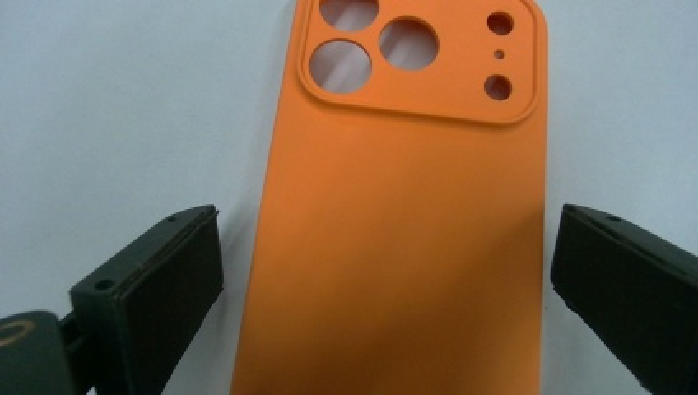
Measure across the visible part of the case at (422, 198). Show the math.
Actual size ≈ 7.5 cm
Edge pixels: (263, 194), (543, 202)
Size in the image = sqrt((543 - 263)^2 + (202 - 194)^2) = 280 px
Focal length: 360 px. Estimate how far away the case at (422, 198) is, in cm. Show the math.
Distance from the camera = focal length * actual size / size in the image = 360 * 7.5 / 280 = 9.6 cm
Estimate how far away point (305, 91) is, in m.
0.098
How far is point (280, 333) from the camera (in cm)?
8.8
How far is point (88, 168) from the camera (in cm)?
10.4
